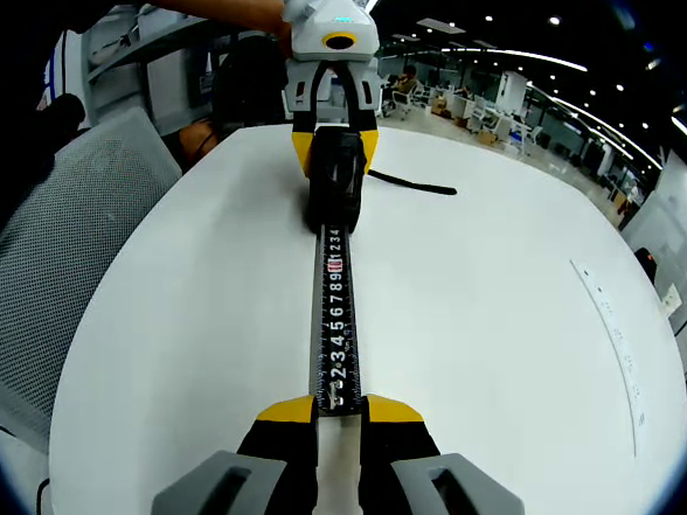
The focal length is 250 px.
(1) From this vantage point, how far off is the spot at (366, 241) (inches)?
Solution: 8.8 in
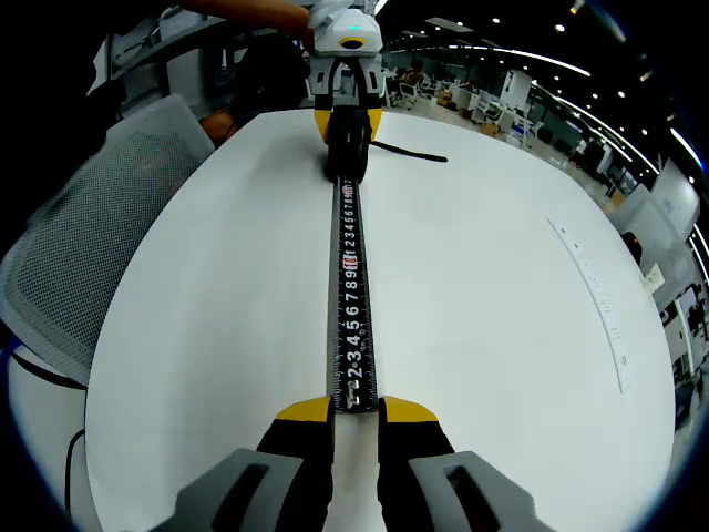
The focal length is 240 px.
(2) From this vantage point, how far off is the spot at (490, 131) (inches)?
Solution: 118.5 in
